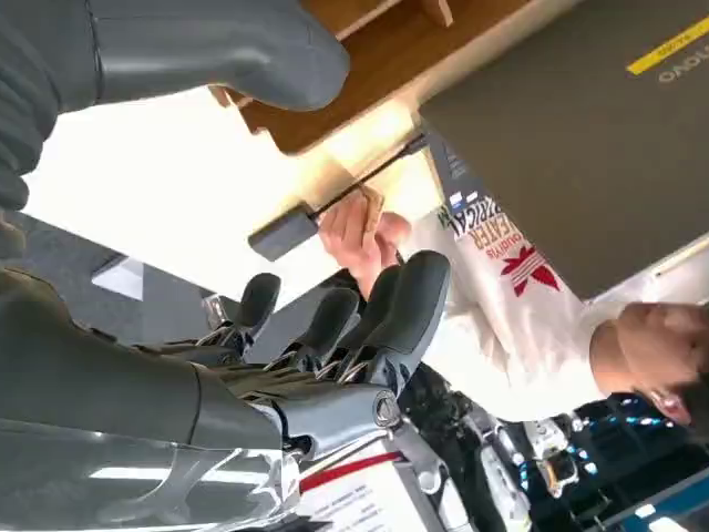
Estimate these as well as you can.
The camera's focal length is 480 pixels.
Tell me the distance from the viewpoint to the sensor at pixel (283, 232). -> 509mm
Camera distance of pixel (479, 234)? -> 952mm
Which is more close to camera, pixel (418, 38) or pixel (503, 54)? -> Pixel (418, 38)
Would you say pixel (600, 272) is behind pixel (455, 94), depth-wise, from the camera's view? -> No
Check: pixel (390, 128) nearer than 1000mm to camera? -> Yes
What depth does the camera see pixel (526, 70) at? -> 418mm
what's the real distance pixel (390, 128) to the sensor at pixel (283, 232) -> 154mm
